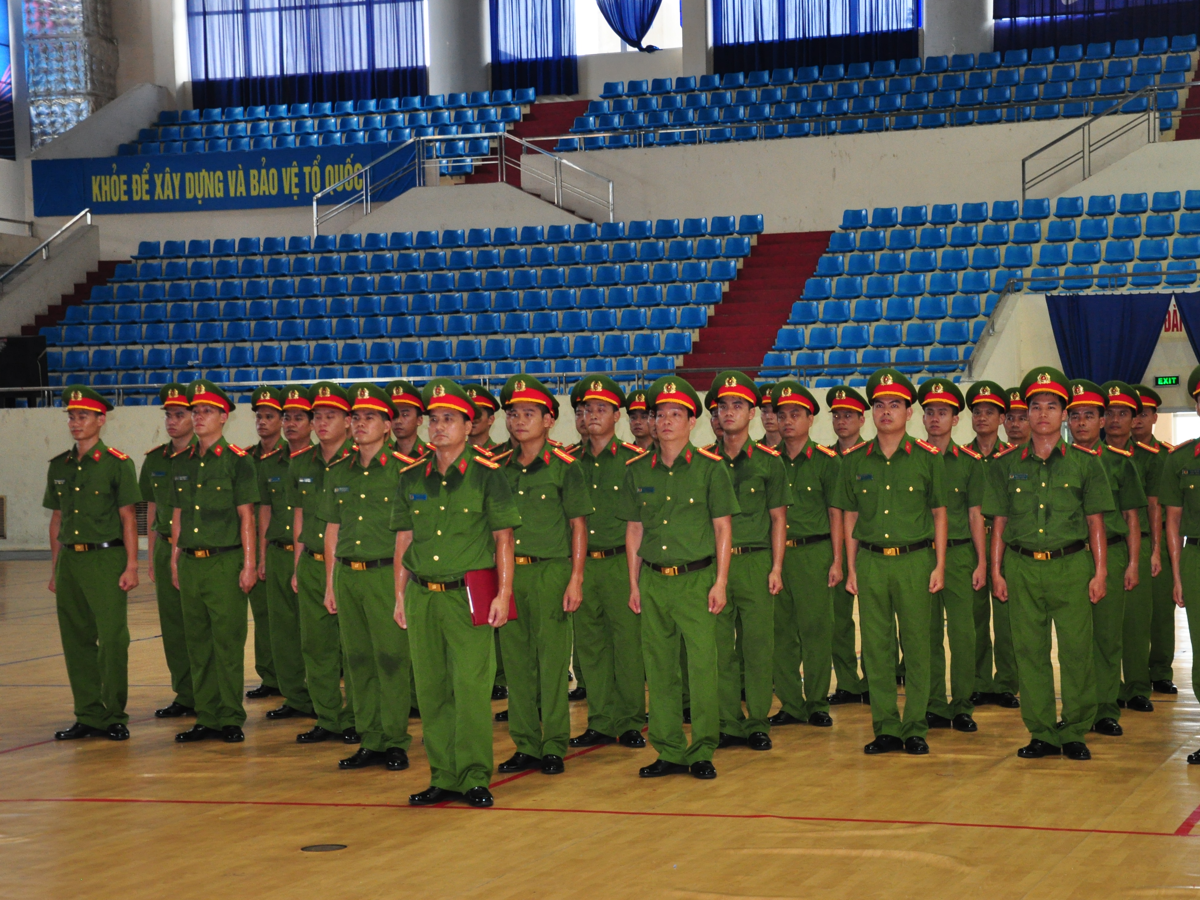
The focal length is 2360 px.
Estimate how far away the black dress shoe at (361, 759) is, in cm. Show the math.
Opposite edges: (339, 761), (385, 755)
Real size across the view: about 22.1 cm
Size in the image = sqrt((385 - 339)^2 + (761 - 755)^2) = 46 px
Distance = focal length * real size / size in the image = 2360 * 22.1 / 46 = 1133.8 cm
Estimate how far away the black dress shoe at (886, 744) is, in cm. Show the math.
Opposite edges: (863, 748), (904, 743)
Real size across the view: about 19.7 cm
Size in the image = sqrt((904 - 863)^2 + (748 - 743)^2) = 41 px
Distance = focal length * real size / size in the image = 2360 * 19.7 / 41 = 1134.0 cm
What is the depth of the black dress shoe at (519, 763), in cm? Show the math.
Opposite edges: (497, 768), (541, 759)
Real size across the view: about 20.6 cm
Size in the image = sqrt((541 - 497)^2 + (768 - 759)^2) = 45 px
Distance = focal length * real size / size in the image = 2360 * 20.6 / 45 = 1080.4 cm
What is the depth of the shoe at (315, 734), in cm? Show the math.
Opposite edges: (295, 740), (340, 734)
Real size across the view: about 23.0 cm
Size in the image = sqrt((340 - 295)^2 + (740 - 734)^2) = 45 px
Distance = focal length * real size / size in the image = 2360 * 23.0 / 45 = 1206.2 cm
